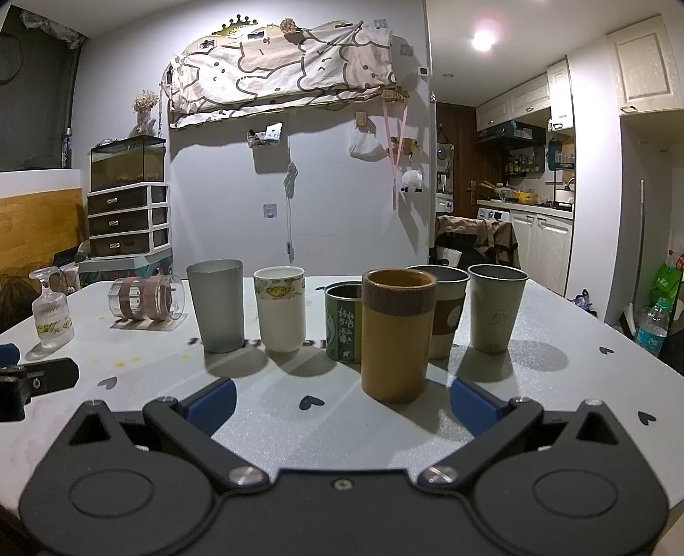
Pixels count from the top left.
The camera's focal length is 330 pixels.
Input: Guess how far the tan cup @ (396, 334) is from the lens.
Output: 0.9ft
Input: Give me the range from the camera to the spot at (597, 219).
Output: 4.7ft
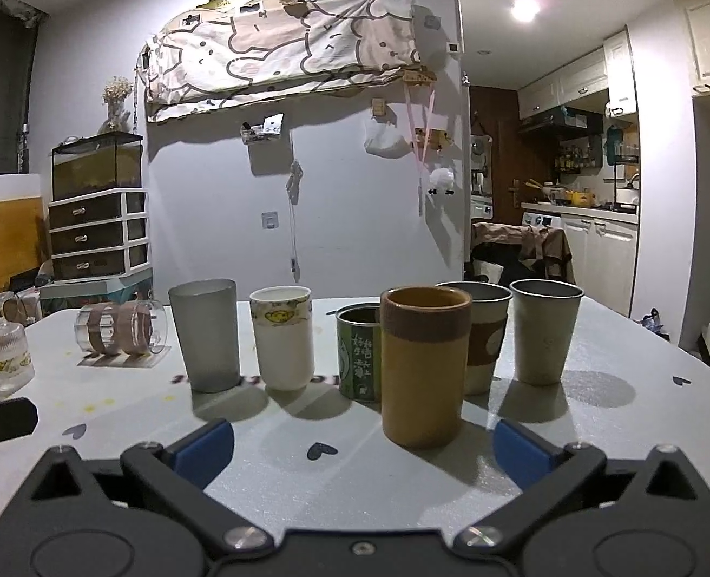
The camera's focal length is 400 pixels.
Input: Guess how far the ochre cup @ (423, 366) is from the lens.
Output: 0.9ft
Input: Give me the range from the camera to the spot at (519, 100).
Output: 10.1ft
